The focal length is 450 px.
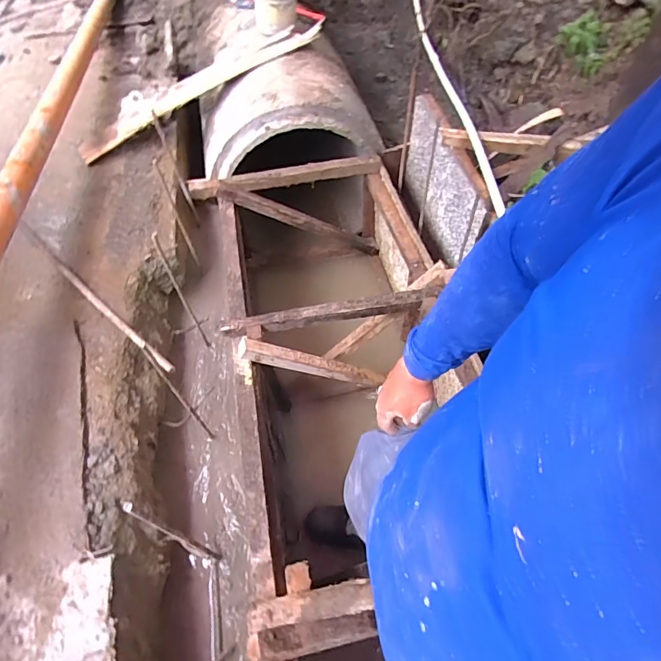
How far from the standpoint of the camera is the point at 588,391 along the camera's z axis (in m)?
0.191

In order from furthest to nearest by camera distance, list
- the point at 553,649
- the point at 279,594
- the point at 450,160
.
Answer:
the point at 450,160, the point at 279,594, the point at 553,649

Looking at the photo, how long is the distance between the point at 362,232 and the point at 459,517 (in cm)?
183.7

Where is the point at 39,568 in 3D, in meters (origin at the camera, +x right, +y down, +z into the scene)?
(-0.539, 0.441, 0.836)

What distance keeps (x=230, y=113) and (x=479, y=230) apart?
1022 millimetres

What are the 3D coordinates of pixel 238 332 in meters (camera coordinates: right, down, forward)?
(-0.249, 0.006, 1.225)

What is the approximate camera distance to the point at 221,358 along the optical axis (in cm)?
136.5

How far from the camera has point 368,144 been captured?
68.26 inches

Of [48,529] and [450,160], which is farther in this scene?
[450,160]

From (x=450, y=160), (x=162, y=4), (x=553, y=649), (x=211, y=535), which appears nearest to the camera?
(x=553, y=649)

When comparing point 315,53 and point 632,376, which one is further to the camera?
point 315,53

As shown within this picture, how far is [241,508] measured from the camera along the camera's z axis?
3.637 feet

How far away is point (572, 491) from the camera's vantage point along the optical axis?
192 mm

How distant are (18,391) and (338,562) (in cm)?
91.0

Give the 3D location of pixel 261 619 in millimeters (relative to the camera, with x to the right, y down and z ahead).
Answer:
(-125, 524, 817)

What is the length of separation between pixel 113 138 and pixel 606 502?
190.2cm

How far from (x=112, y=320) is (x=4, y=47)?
1.845 m

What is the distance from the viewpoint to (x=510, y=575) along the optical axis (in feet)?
0.756

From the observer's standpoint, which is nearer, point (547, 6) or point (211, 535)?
point (211, 535)

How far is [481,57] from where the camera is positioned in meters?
2.063

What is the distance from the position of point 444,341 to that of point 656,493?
37.8 cm

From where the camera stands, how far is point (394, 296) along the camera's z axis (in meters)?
1.261

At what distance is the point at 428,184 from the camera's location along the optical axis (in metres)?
1.687
